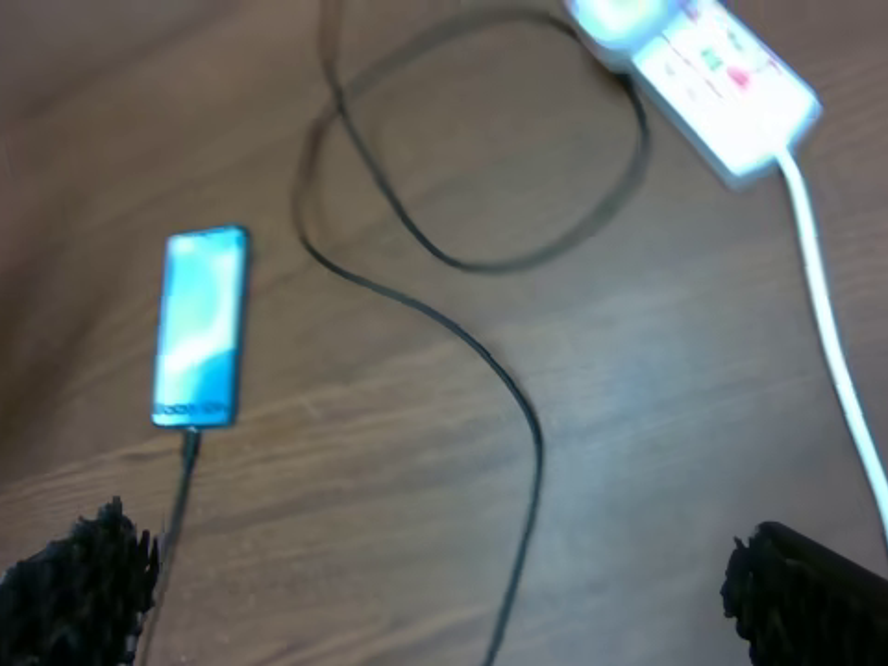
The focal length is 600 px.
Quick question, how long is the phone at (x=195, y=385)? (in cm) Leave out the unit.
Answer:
15.9
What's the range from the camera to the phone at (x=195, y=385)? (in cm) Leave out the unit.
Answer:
46.0
